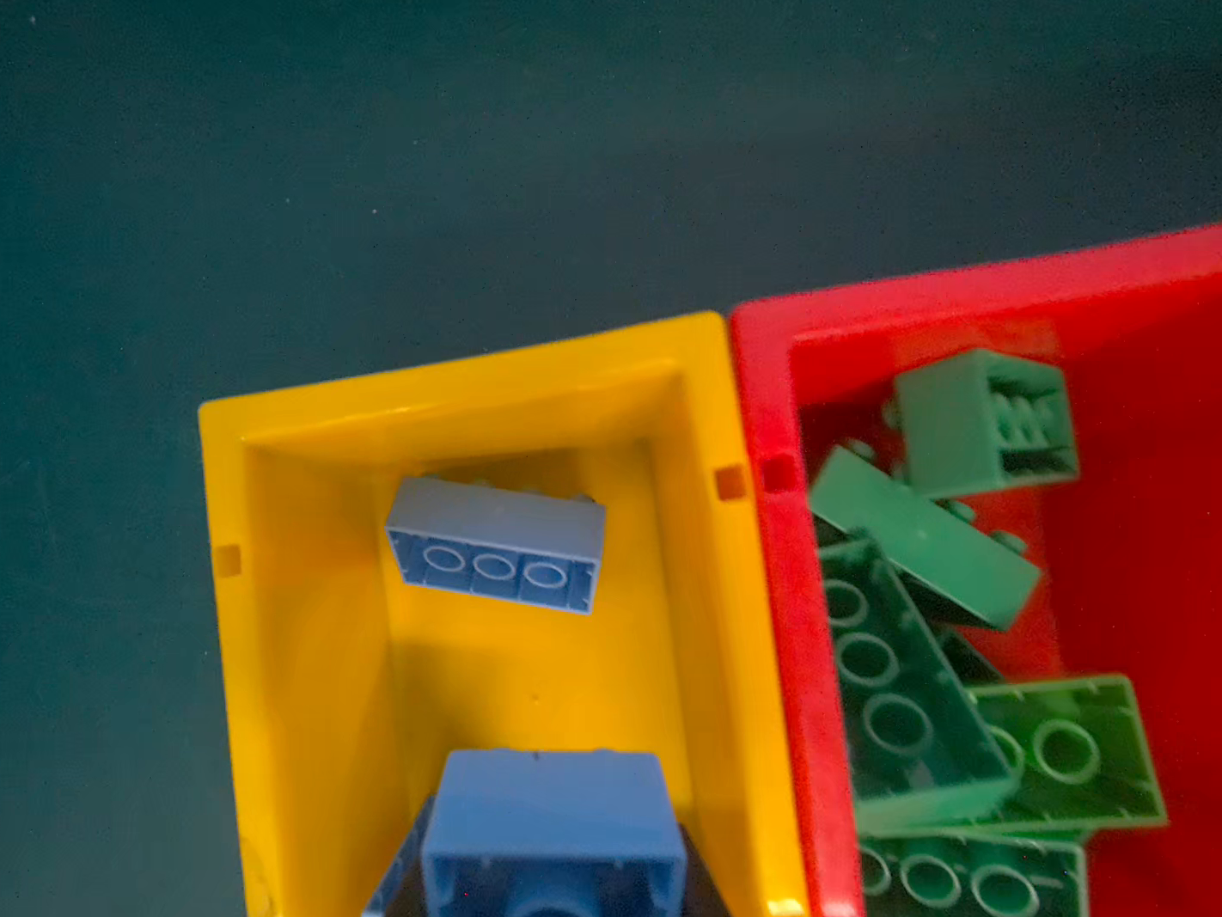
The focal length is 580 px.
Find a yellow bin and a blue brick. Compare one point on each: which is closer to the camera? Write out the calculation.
Yellow bin: pixel (375, 676), depth ≈ 19.1 cm
Blue brick: pixel (508, 870), depth ≈ 7.4 cm
Depths: 7.4 < 19.1
Closer: blue brick
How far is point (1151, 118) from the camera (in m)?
0.195
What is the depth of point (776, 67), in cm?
20.7
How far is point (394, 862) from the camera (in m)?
0.172
